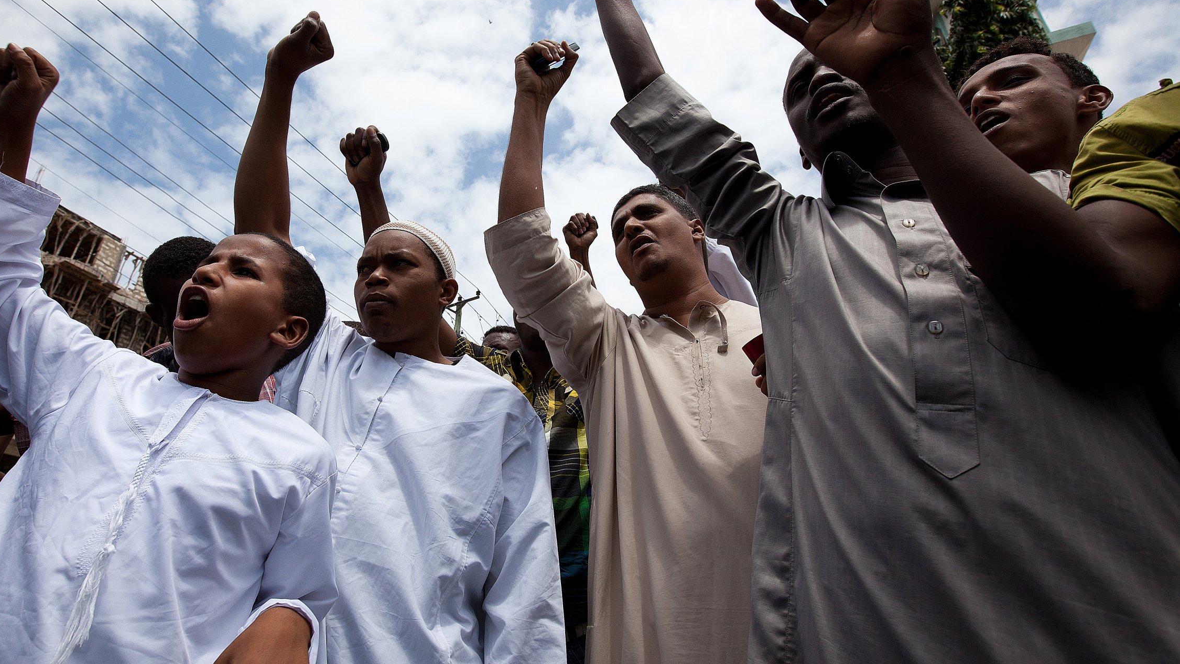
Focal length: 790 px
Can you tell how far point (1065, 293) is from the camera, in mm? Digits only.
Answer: 732
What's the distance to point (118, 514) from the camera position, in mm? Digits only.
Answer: 875
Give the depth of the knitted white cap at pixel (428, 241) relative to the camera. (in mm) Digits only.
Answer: 1535
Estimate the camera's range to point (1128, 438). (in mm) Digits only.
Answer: 730
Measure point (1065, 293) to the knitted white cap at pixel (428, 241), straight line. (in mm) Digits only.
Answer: 1067
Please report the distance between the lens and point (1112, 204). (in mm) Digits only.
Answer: 773
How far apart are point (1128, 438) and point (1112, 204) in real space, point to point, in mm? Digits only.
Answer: 228
